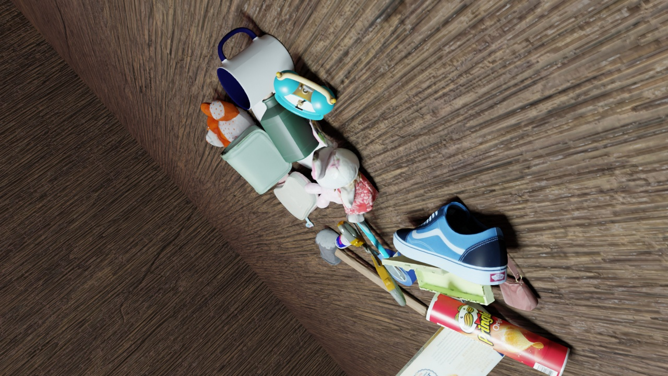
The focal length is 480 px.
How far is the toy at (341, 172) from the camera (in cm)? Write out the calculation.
Edges: (310, 121), (361, 221)
Actual size across the view: about 19.4 cm
Size in pixels = sqrt((361 - 310)^2 + (221 - 121)^2) = 112 px
Distance = focal length * actual size / size in pixels = 480 * 19.4 / 112 = 83.1 cm
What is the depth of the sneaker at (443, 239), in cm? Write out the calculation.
Edges: (393, 233), (506, 277)
Actual size across the view: about 18.1 cm
Size in pixels = sqrt((506 - 393)^2 + (277 - 233)^2) = 121 px
Distance = focal length * actual size / size in pixels = 480 * 18.1 / 121 = 71.8 cm
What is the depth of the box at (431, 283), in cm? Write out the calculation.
Edges: (382, 261), (494, 301)
Actual size across the view: about 20.4 cm
Size in pixels = sqrt((494 - 382)^2 + (301 - 261)^2) = 119 px
Distance = focal length * actual size / size in pixels = 480 * 20.4 / 119 = 82.3 cm
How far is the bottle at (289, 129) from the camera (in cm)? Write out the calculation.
Edges: (267, 98), (307, 157)
Actual size across the view: about 12.5 cm
Size in pixels = sqrt((307 - 267)^2 + (157 - 98)^2) = 71 px
Distance = focal length * actual size / size in pixels = 480 * 12.5 / 71 = 84.5 cm
